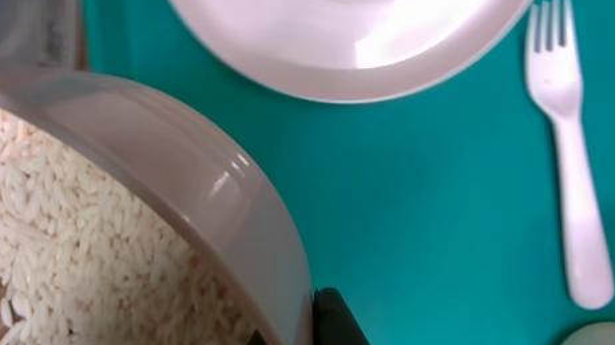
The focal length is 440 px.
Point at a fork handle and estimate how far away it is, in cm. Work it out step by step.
Pixel: (586, 262)
Opposite edges: (561, 216), (598, 210)
Size in the image = √((598 − 561)² + (216 − 210)²) = 37 px
True size ≈ 1.8 cm
Distance from the camera = focal length × true size ÷ size in the image = 440 × 1.8 ÷ 37 = 21.4 cm
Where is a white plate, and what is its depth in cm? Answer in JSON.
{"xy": [345, 23], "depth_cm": 21.2}
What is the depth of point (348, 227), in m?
0.233
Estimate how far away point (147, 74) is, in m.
0.226
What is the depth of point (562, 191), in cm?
21.8
